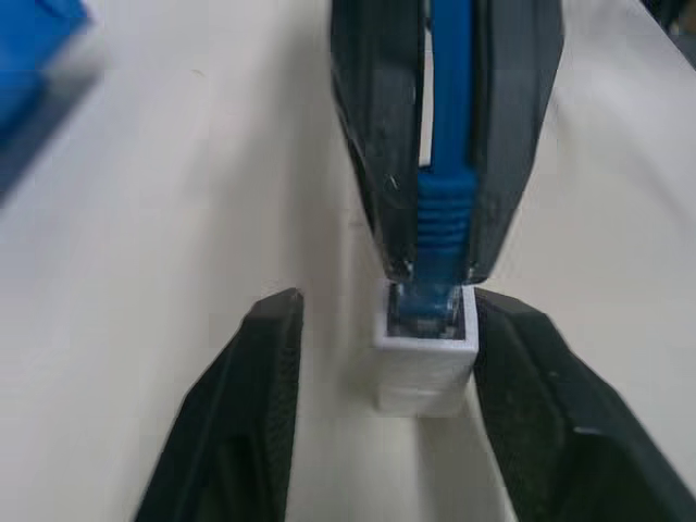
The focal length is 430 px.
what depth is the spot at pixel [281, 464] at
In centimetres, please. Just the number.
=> 7.3
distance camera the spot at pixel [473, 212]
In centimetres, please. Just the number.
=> 6.4
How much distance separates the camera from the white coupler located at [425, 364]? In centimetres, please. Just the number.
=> 8.8
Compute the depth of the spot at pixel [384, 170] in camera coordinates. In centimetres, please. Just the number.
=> 6.2
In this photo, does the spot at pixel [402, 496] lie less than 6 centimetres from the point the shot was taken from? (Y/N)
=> N.
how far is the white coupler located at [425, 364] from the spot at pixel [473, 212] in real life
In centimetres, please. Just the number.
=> 3.8
